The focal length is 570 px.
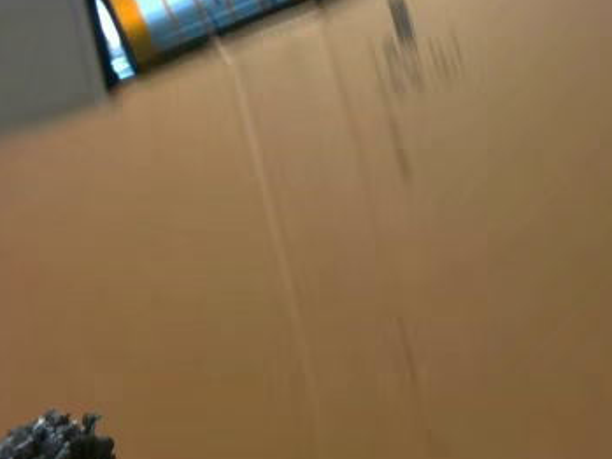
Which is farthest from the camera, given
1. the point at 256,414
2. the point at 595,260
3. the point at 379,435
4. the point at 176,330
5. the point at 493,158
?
the point at 176,330

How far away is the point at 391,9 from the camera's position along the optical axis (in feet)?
2.322

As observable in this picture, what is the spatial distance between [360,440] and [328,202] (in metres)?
0.306

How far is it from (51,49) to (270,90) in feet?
9.448

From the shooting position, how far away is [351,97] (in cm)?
72.8

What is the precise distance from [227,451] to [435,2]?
2.123 feet

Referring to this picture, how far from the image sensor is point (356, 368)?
717 millimetres

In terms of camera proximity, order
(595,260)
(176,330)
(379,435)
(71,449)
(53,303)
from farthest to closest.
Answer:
(53,303) > (176,330) > (379,435) > (595,260) > (71,449)

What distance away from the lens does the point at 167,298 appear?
83.2cm

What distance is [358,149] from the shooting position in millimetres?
722

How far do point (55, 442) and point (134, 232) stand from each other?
0.799 meters

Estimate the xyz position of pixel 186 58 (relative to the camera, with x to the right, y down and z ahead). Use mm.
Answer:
(-610, -893, 3073)

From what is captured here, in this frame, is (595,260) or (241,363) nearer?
(595,260)

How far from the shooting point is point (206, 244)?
0.808 meters

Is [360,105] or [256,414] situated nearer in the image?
[360,105]

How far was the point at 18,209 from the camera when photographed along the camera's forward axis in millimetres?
950

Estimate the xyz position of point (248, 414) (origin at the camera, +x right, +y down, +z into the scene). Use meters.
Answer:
(-0.075, 0.250, 0.777)

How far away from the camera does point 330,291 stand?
2.407 ft

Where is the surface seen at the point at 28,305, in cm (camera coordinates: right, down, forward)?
(-42.8, 11.9, 93.6)

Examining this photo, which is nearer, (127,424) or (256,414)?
(256,414)

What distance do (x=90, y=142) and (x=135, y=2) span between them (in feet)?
8.502

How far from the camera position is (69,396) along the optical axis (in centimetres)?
90.0

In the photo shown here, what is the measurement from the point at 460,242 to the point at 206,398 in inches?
16.20
